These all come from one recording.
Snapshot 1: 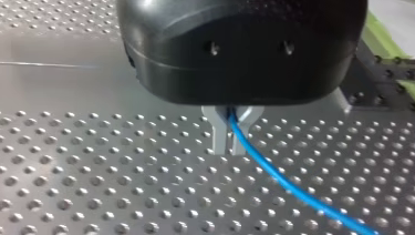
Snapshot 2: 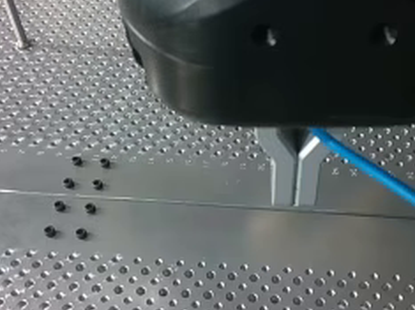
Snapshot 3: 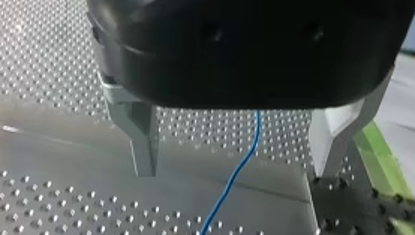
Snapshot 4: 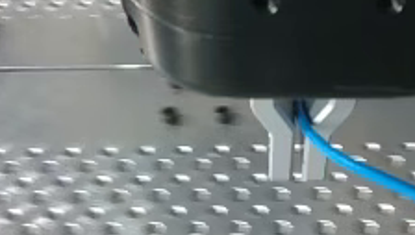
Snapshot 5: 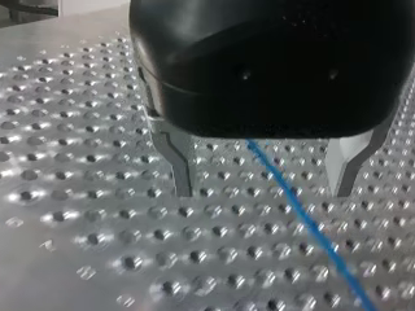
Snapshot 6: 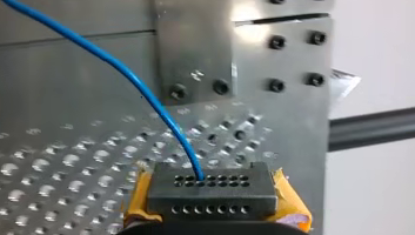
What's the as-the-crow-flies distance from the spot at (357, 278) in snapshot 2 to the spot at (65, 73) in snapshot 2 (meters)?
0.434
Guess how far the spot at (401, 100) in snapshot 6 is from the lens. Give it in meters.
0.326
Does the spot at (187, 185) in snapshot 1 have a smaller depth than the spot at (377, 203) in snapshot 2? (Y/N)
Y
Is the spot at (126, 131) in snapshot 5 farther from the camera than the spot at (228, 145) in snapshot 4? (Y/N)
N
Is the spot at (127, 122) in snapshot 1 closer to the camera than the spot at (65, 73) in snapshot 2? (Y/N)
Y
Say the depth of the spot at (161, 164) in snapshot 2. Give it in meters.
0.583
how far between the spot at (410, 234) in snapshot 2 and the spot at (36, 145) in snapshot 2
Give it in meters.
0.408
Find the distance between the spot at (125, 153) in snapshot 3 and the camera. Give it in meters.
0.477
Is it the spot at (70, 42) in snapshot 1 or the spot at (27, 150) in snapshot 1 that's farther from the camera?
spot at (70, 42) in snapshot 1
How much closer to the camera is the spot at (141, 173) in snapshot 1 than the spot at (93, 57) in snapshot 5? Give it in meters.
0.052
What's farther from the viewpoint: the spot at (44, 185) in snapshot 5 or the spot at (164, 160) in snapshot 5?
spot at (164, 160) in snapshot 5
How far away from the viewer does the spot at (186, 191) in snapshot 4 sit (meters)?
0.282
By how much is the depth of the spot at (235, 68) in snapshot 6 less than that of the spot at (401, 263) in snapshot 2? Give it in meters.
0.241
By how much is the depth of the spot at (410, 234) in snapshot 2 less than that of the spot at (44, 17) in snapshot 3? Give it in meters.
0.247
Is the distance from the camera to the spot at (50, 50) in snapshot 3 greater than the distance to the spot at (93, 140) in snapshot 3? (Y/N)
Y
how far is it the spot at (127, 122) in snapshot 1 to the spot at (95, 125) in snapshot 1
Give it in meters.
0.027
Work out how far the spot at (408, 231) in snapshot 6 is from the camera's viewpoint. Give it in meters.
0.364
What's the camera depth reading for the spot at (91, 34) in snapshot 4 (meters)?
0.384
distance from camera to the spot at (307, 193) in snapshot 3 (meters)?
0.494
